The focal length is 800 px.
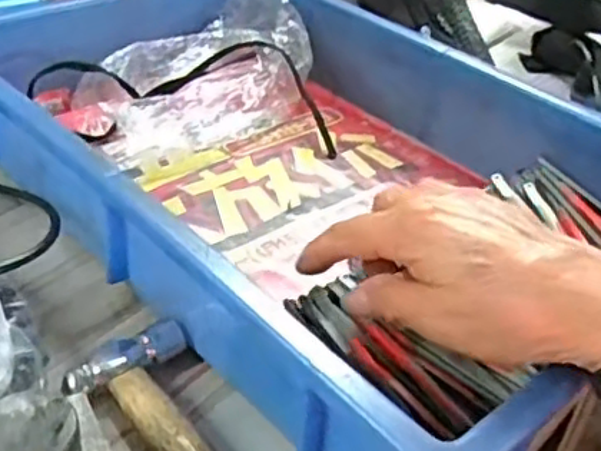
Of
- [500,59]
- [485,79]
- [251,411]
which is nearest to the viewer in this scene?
[251,411]

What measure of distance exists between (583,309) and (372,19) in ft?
1.174

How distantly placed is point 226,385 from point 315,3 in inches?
13.53

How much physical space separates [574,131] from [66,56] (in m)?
0.349

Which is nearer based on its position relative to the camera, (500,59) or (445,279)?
(445,279)

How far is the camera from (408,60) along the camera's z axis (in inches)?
22.42

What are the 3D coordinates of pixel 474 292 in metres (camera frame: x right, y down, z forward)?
(0.064, 0.025, 0.298)

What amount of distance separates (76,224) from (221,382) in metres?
0.130

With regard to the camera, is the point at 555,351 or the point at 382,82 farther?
the point at 382,82

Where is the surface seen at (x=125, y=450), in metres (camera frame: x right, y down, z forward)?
(-0.079, 0.100, 0.355)

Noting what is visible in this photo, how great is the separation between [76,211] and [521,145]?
0.948 feet

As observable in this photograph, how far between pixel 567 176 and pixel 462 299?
238mm

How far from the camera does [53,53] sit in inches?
21.84

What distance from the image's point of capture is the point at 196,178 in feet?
1.720

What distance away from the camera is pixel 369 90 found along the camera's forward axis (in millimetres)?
608

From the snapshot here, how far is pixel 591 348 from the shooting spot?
0.281m

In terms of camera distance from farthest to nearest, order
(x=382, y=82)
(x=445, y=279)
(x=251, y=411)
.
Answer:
(x=382, y=82) → (x=251, y=411) → (x=445, y=279)

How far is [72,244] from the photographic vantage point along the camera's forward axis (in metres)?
0.460

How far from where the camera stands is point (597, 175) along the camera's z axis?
0.497 m

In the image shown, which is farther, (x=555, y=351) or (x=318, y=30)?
(x=318, y=30)

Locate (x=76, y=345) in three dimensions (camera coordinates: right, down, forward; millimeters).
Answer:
(-113, 60, 396)

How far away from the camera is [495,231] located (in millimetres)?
305

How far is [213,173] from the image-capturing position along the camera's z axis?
0.530m
